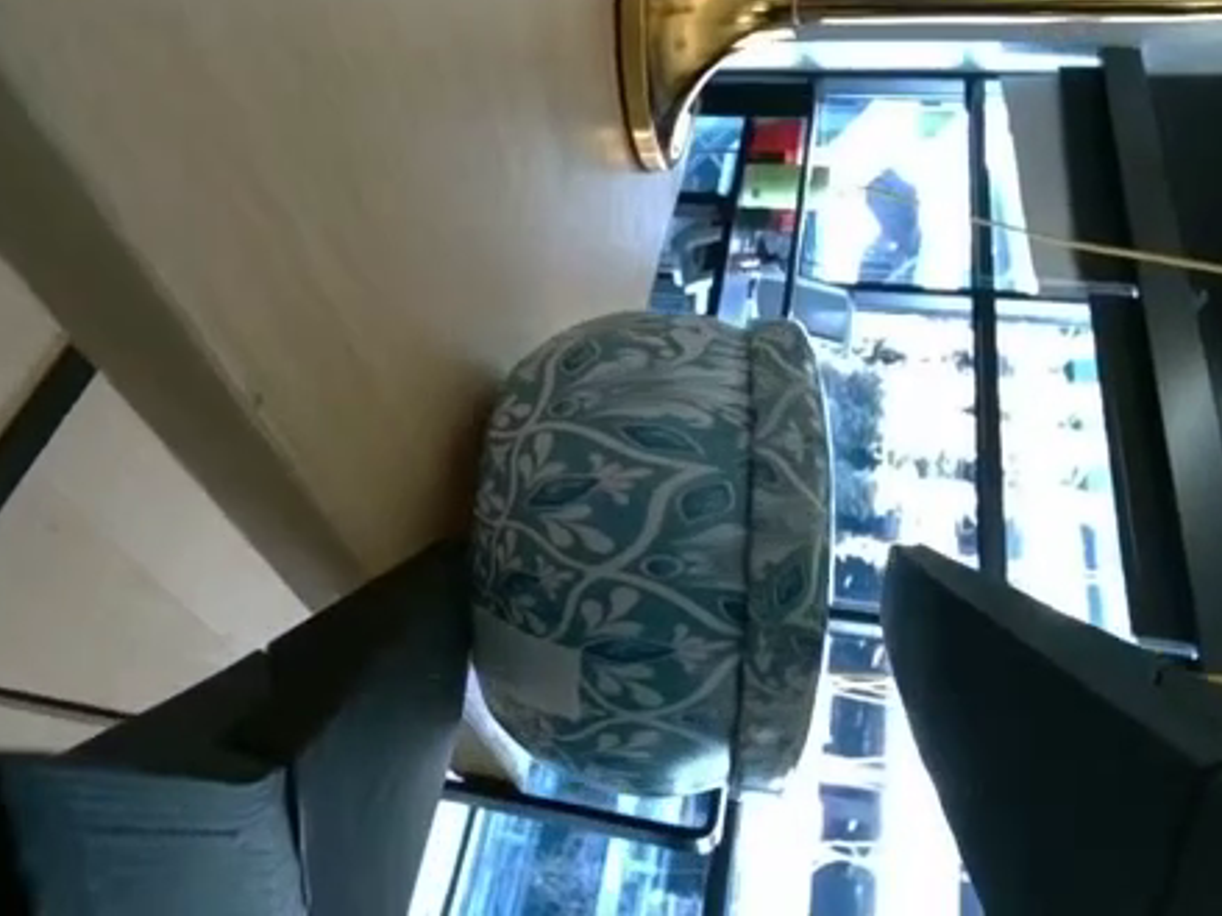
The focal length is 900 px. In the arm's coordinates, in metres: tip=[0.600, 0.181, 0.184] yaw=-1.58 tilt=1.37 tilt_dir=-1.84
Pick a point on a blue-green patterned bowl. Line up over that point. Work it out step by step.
Blue-green patterned bowl: at (655, 541)
Where the gripper would land: left of the picture
Offset right in the picture ≈ -0.008 m (measured in the arm's xy plane; from this camera angle, the point appears right of the landing spot)
Offset up in the picture ≈ 0.014 m
Picture right, in the arm's axes = (cos(yaw), sin(yaw)) = (cos(-1.58), sin(-1.58)) = (-0.009, -1.000)
Picture up, in the arm's axes = (-sin(yaw), cos(yaw)) = (1.000, -0.009)
Move = offset right × picture right + offset up × picture up = -0.008 × (-0.009, -1.000) + 0.014 × (1.000, -0.009) = (0.014, 0.008) m
New position = tip + move = (0.600, 0.181) + (0.014, 0.008) = (0.614, 0.189) m
Distance to move = √(0.014² + 0.008²) = 0.016 m
Lined up to begin with (within 0.02 m)? 0.016 < 0.02, so yes
